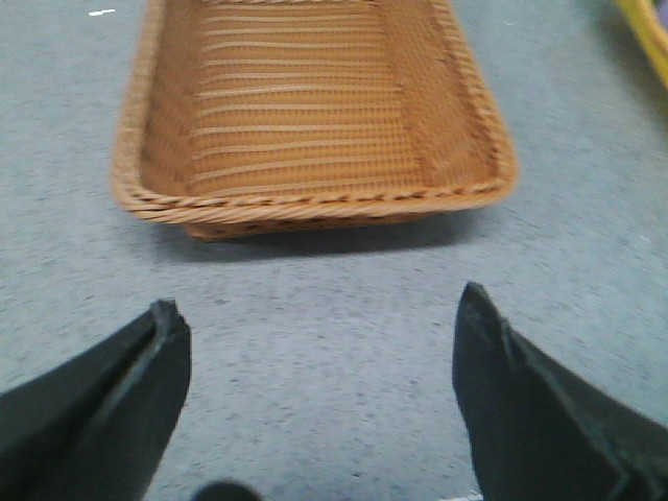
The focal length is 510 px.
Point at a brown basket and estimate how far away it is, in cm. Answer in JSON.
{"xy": [277, 115], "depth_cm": 40.4}
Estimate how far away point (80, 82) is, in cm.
42.9
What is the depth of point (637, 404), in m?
0.296
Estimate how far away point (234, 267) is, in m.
0.331
